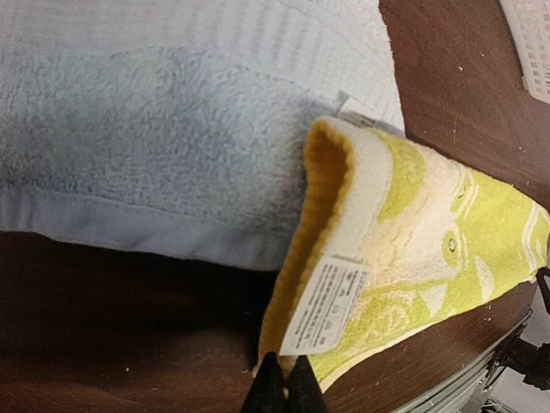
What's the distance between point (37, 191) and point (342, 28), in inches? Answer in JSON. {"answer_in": 4.0}
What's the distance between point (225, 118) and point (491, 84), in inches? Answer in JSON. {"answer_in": 8.9}
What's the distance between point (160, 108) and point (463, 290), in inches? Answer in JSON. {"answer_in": 8.7}
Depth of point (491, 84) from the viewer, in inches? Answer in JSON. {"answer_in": 6.9}
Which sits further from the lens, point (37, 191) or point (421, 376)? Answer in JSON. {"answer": "point (421, 376)"}
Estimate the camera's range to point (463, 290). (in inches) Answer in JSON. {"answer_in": 7.2}
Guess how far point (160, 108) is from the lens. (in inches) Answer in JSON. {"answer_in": 2.4}
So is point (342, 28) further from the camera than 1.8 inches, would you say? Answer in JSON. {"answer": true}
